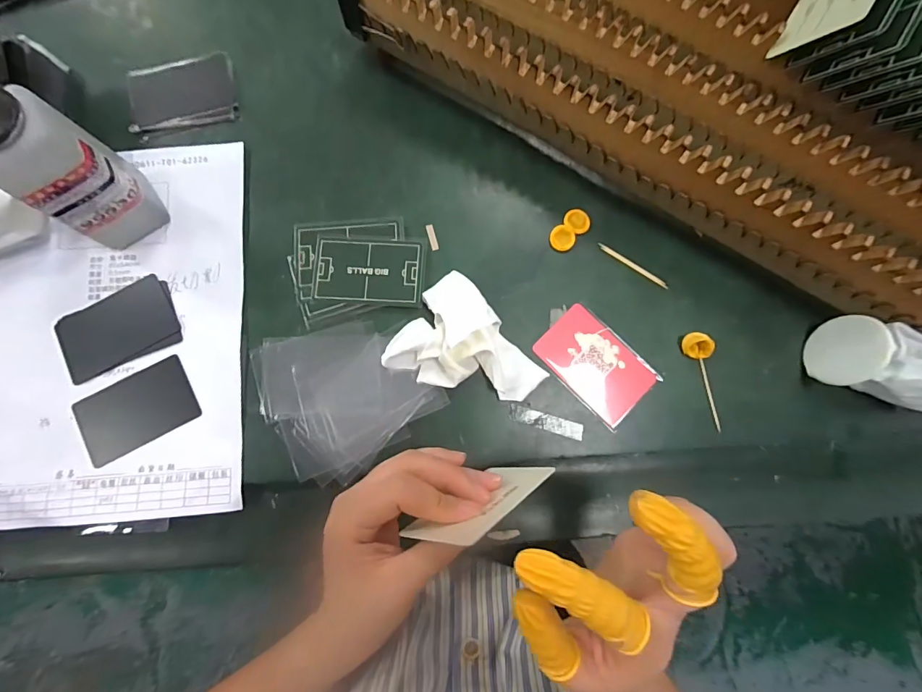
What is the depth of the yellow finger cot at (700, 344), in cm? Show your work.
Endpoints: (680, 346), (715, 346)
Physical size ≈ 2.7 cm
Size in pixels = 715 − 680 = 35 px
Focal length ≈ 410 px
Distance = focal length × physical size ÷ size in pixels = 410 × 2.7 ÷ 35 = 31.6 cm
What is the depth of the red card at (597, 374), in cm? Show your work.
Endpoints: (552, 323), (636, 404)
Physical size ≈ 9.1 cm
Size in pixels = √((636 − 552)² + (404 − 323)²) = 117 px
Distance = focal length × physical size ÷ size in pixels = 410 × 9.1 ÷ 117 = 31.9 cm
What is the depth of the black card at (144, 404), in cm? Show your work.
Endpoints: (82, 438), (190, 384)
Physical size ≈ 9.1 cm
Size in pixels = √((190 − 82)² + (438 − 384)²) = 121 px
Distance = focal length × physical size ÷ size in pixels = 410 × 9.1 ÷ 121 = 30.8 cm
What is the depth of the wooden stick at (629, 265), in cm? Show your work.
Endpoints: (597, 244), (668, 287)
Physical size ≈ 6.7 cm
Size in pixels = √((668 − 597)² + (287 − 244)²) = 83 px
Distance = focal length × physical size ÷ size in pixels = 410 × 6.7 ÷ 83 = 33.1 cm
